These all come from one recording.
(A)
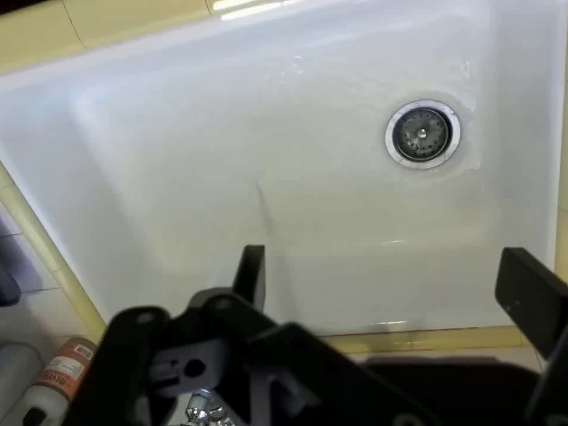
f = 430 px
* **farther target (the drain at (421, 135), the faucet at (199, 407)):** the drain
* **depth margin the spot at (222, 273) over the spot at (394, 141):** 19.8 cm
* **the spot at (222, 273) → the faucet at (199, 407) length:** 34.4 cm
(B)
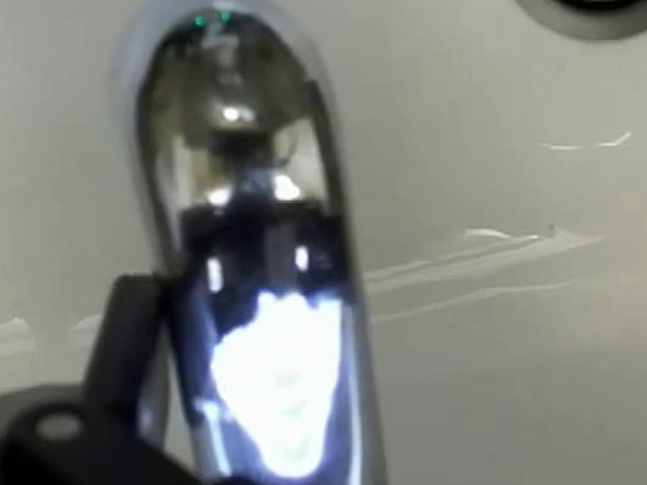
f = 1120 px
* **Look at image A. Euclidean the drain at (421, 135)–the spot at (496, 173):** 12.6 cm
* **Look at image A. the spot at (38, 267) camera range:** 70.7 cm
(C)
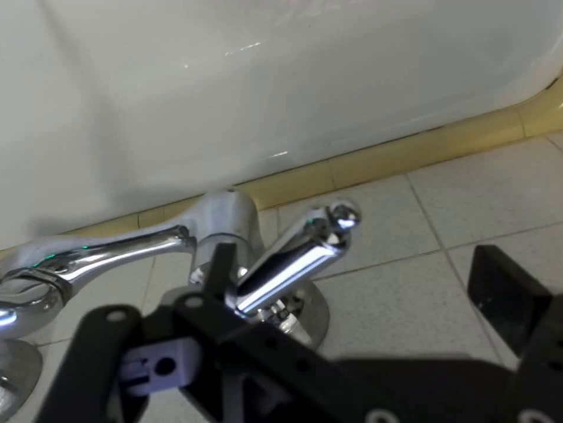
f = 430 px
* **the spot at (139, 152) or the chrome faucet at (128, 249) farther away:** the spot at (139, 152)
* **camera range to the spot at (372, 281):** 27.7 cm
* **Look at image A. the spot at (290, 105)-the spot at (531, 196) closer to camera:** the spot at (531, 196)
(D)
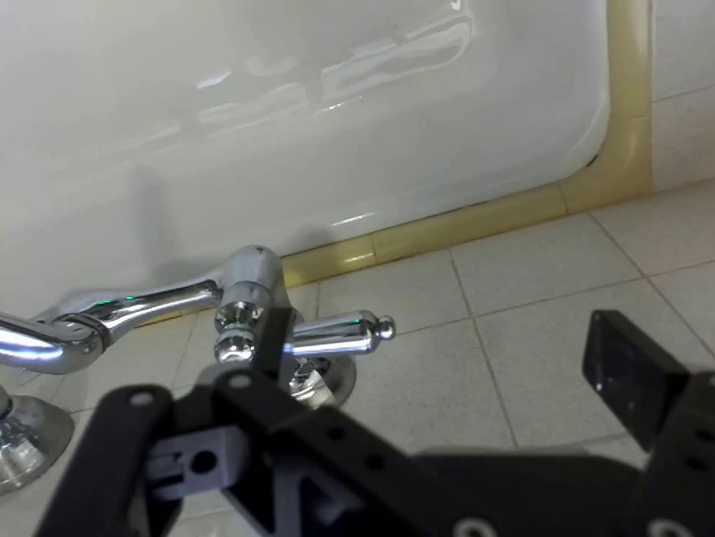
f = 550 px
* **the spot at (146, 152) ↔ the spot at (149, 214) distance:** 6.5 cm
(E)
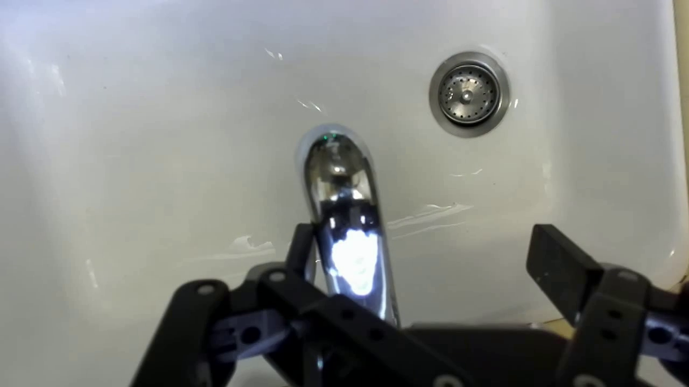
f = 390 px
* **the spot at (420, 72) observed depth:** 50.9 cm
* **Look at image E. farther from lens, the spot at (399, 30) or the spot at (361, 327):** the spot at (399, 30)
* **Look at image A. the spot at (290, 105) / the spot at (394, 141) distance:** 16.9 cm
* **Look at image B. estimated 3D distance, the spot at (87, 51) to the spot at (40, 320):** 12.4 cm
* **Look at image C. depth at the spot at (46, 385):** 28.6 cm
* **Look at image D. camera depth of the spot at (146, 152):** 56.0 cm
